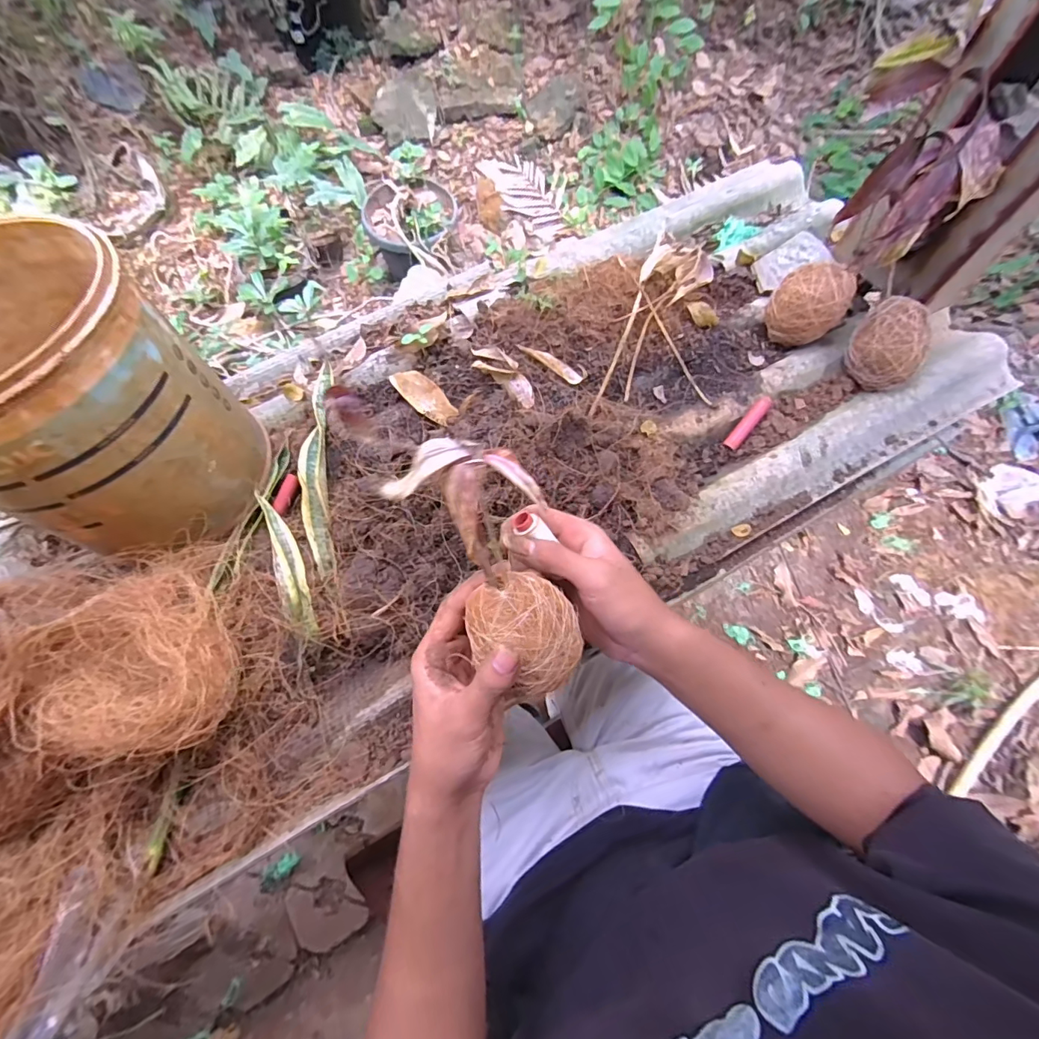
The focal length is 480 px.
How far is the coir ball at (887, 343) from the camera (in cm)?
43.4
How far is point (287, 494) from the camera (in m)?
0.42
